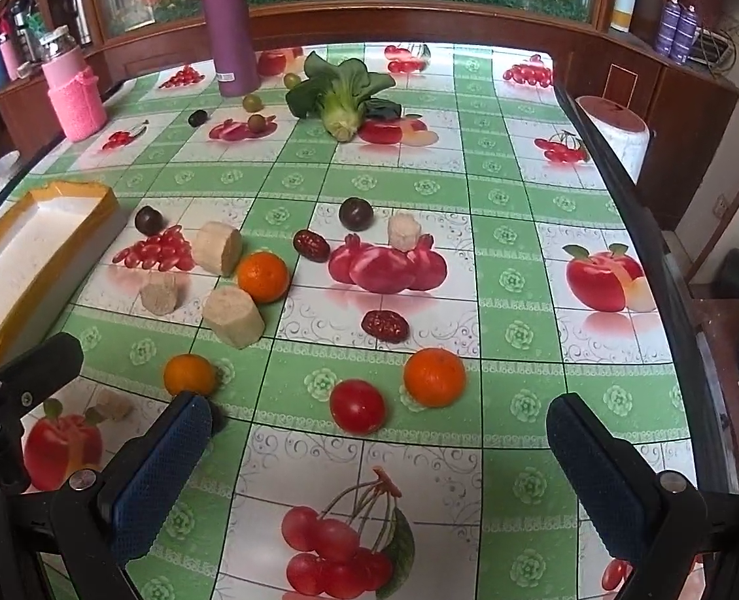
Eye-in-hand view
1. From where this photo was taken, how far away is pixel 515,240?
31.3 cm
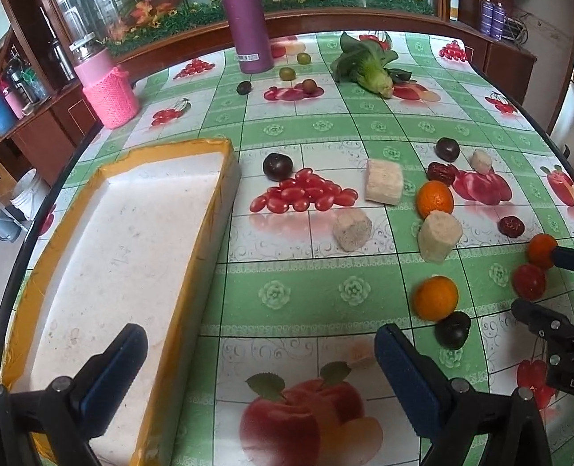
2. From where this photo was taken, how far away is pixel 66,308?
19.6 cm
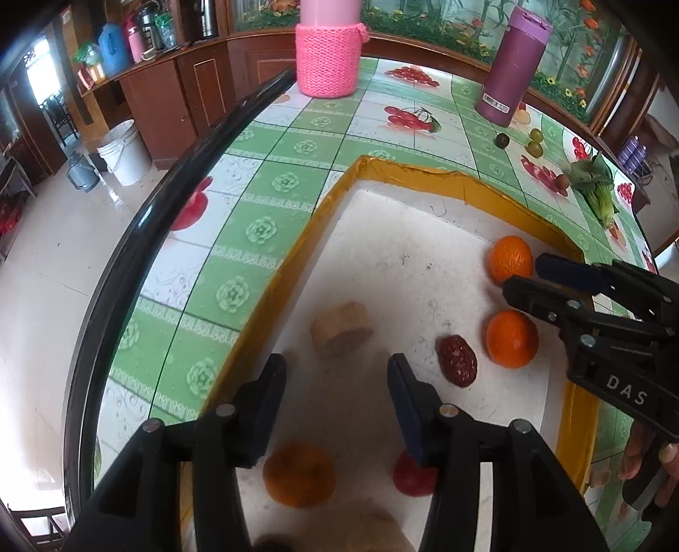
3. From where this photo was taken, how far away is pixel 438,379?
13.0 cm
